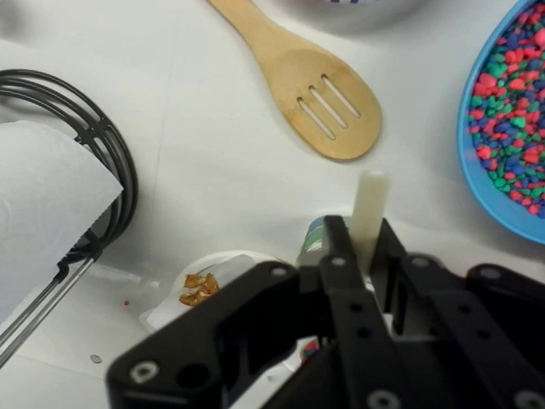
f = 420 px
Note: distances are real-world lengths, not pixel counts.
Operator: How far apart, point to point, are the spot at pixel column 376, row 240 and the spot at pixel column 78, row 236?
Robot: 8.2in
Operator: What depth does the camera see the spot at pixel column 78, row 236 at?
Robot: 10.9in
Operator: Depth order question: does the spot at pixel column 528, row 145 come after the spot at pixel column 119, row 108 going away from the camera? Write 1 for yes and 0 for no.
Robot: 0
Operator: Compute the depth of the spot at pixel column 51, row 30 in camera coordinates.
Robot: 12.3in
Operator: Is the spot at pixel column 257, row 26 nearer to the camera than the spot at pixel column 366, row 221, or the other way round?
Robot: the spot at pixel column 366, row 221
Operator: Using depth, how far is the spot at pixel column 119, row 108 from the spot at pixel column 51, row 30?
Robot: 2.8in
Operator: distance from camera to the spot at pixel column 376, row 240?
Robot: 6.0in
